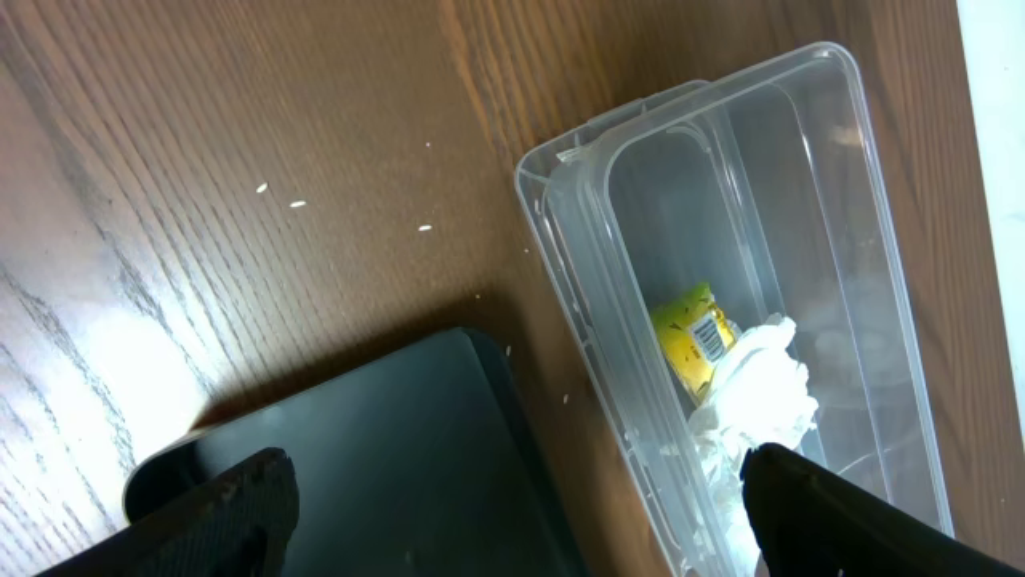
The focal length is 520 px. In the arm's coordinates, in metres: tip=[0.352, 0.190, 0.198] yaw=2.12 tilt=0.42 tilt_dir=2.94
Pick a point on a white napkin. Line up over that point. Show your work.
White napkin: pixel (753, 393)
Spot straight below the gripper: (406, 295)
Error right in the picture ~ 0.199 m
Error up in the picture ~ -0.060 m
Picture right, in the arm's axes = (cos(yaw), sin(yaw)) = (cos(2.12), sin(2.12)) = (-0.522, 0.853)
Picture up, in the arm's axes = (-sin(yaw), cos(yaw)) = (-0.853, -0.522)
Move = error right * picture right + error up * picture up = 0.199 * (-0.522, 0.853) + (-0.060) * (-0.853, -0.522) = (-0.053, 0.201) m
Target = tip + move = (0.352, 0.190) + (-0.053, 0.201) = (0.299, 0.391) m
Length of the move = sqrt((-0.053)**2 + 0.201**2) = 0.208 m
Lined up to begin with (within 0.02 m)? 0.208 >= 0.02, so no
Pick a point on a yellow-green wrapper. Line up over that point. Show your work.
Yellow-green wrapper: pixel (691, 334)
Spot straight below the gripper: (406, 295)
Error right in the picture ~ 0.163 m
Error up in the picture ~ -0.025 m
Picture right, in the arm's axes = (cos(yaw), sin(yaw)) = (cos(2.12), sin(2.12)) = (-0.522, 0.853)
Picture up, in the arm's axes = (-sin(yaw), cos(yaw)) = (-0.853, -0.522)
Move = error right * picture right + error up * picture up = 0.163 * (-0.522, 0.853) + (-0.025) * (-0.853, -0.522) = (-0.064, 0.152) m
Target = tip + move = (0.352, 0.190) + (-0.064, 0.152) = (0.288, 0.342) m
Length of the move = sqrt((-0.064)**2 + 0.152**2) = 0.165 m
Lined up to begin with (within 0.02 m)? 0.165 >= 0.02, so no
